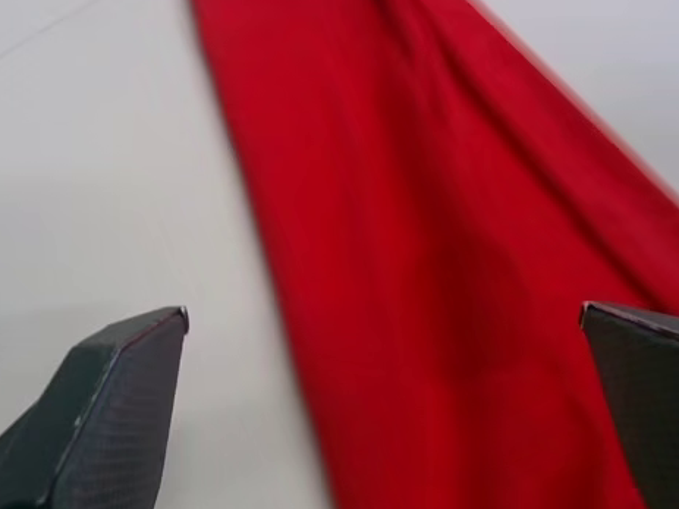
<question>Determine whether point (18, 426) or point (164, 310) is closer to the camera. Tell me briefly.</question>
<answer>point (18, 426)</answer>
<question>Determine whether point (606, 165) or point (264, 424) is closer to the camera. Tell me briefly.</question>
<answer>point (264, 424)</answer>
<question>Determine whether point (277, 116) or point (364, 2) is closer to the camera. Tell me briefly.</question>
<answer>point (277, 116)</answer>
